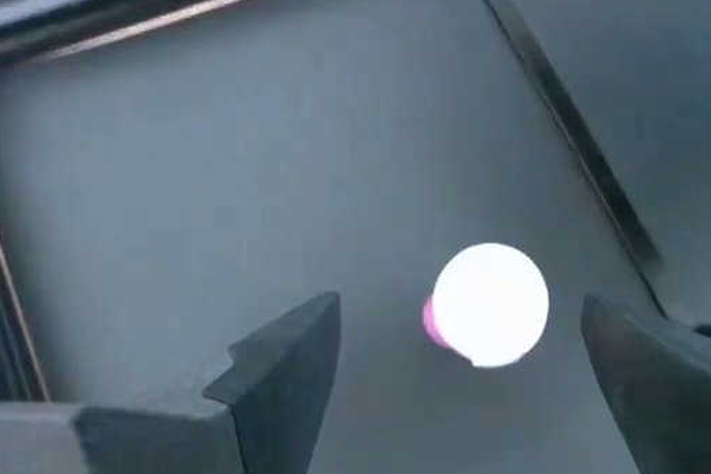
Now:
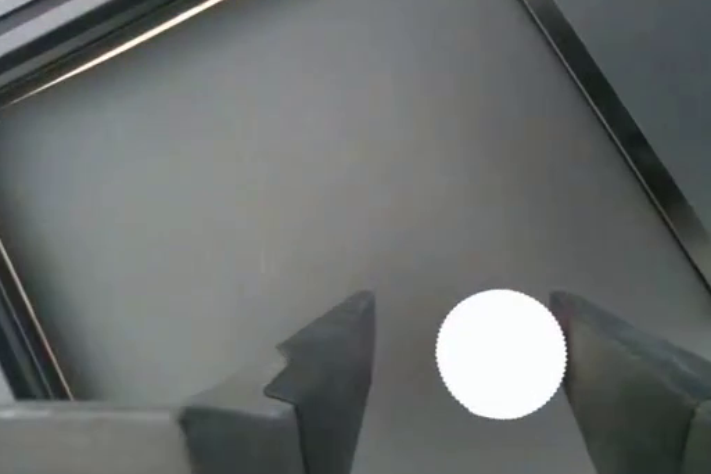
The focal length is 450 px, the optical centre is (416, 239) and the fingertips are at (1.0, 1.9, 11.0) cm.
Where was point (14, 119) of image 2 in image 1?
[19, 86]
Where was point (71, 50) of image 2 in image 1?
[84, 25]
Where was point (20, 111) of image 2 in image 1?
[26, 78]
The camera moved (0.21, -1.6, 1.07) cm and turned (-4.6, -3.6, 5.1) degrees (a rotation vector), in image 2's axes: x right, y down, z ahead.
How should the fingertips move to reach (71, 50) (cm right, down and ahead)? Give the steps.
Match in image 1: (84, 25)
Lens distortion: small
With the camera's turn undone = (84, 25) rotated by (4.6, 3.6, -5.1) degrees = (95, 19)
Parallax in y = 19 - 50 = -31 px
Pixels from centre = 19 - 239 = -220 px
Depth = (focal length * move down - pixels from centre * move ahead) / parallax = (450 * (-1.6) - (-220) * 1.07) / (-31) = (-720 - (-235.4)) / (-31) = -484.6 / (-31) = 15.6 cm
Right of the camera = (x - centre x) * depth / focal length = (71 - 416) * 15.6 / 450 = -12.0 cm
Down from the camera = (y - centre y) * depth / focal length = (50 - 239) * 15.6 / 450 = -6.6 cm
From the fingertips = (right, down, depth) - fingertips = (-12.0, -6.6, 15.6) - (1.0, 1.9, 11.0) = (-13.0, -8.5, 4.6) cm
Would closing now pinch that exact spot? no
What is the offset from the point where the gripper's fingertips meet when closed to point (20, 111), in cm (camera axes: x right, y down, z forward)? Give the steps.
Match in image 1: (26, 78)
Lens distortion: small
With the camera's turn undone = (26, 78) rotated by (4.6, 3.6, -5.1) degrees = (49, 79)
Parallax in y = 79 - 111 = -32 px
Pixels from centre = 79 - 239 = -160 px
Depth = (focal length * move down - pixels from centre * move ahead) / parallax = (450 * (-1.6) - (-160) * 1.07) / (-32) = (-720 - (-171.2)) / (-32) = -548.8 / (-32) = 17.1 cm
Right of the camera ~ -15.3 cm
Down from the camera ~ -4.9 cm
From the fingertips = (right, down, depth) - fingertips = (-15.3, -4.9, 17.1) - (1.0, 1.9, 11.0) = (-16.3, -6.8, 6.1) cm
Would closing now pinch that exact spot? no
